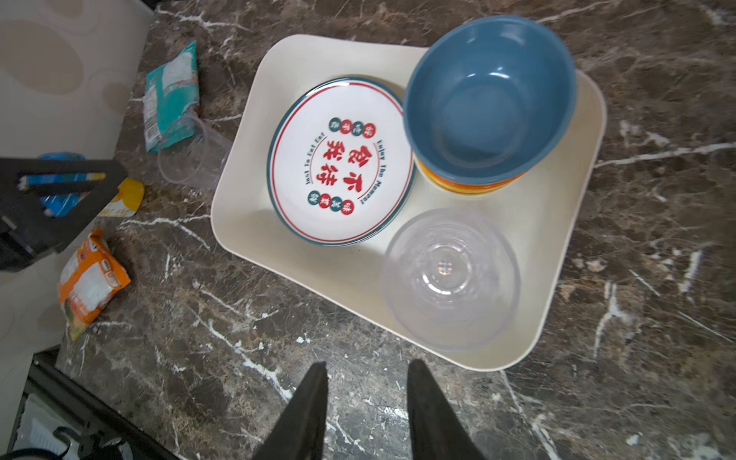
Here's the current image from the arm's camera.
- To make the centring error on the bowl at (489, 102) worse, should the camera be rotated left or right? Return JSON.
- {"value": "left"}
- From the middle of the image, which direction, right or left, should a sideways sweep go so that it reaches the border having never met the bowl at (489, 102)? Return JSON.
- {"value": "left"}
